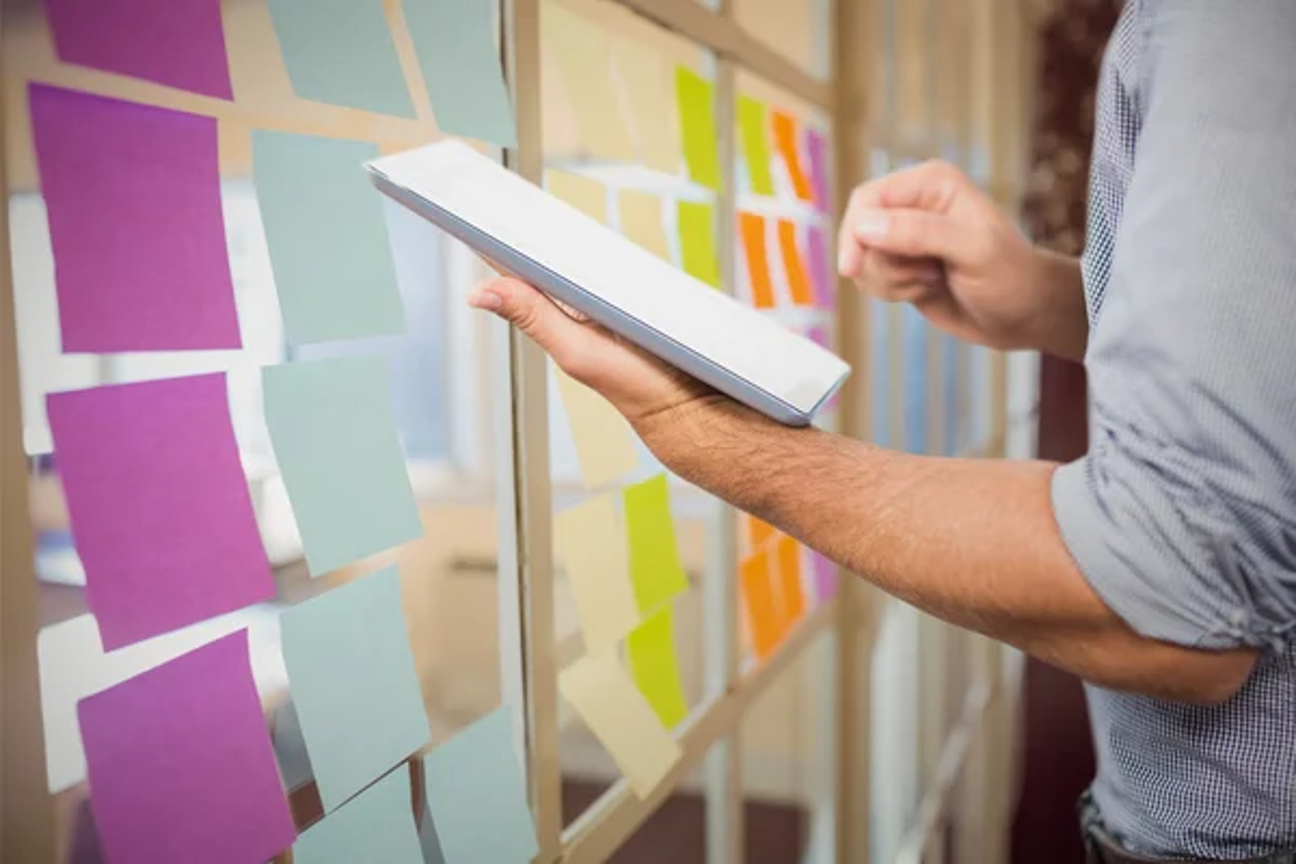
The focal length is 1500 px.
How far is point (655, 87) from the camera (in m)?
0.808
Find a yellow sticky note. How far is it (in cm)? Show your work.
Position in the image: (597, 571)
Opposite edges: (586, 502), (610, 649)
Size in the image = sqrt((610 - 586)^2 + (649 - 502)^2) = 149 px
Physical size: about 7.5 cm
Distance from the camera = focal length * physical size / size in the image = 1500 * 7.5 / 149 = 75.5 cm
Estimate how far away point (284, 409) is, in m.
0.545
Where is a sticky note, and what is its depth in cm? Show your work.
Position in the image: (158, 504)
Opposite edges: (126, 385), (189, 623)
Size in the image = sqrt((189 - 126)^2 + (623 - 385)^2) = 246 px
Physical size: about 8.1 cm
Distance from the camera = focal length * physical size / size in the image = 1500 * 8.1 / 246 = 49.4 cm
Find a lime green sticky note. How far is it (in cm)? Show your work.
Position in the image: (653, 545)
Opposite edges: (644, 480), (659, 605)
Size in the image = sqrt((659 - 644)^2 + (605 - 480)^2) = 126 px
Physical size: about 6.8 cm
Distance from the camera = focal length * physical size / size in the image = 1500 * 6.8 / 126 = 81.0 cm
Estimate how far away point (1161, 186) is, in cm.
49.7
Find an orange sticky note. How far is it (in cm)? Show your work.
Position in the image: (761, 605)
Opposite edges: (752, 556), (767, 655)
Size in the image = sqrt((767 - 752)^2 + (655 - 556)^2) = 100 px
Physical size: about 6.8 cm
Distance from the camera = focal length * physical size / size in the image = 1500 * 6.8 / 100 = 102.0 cm
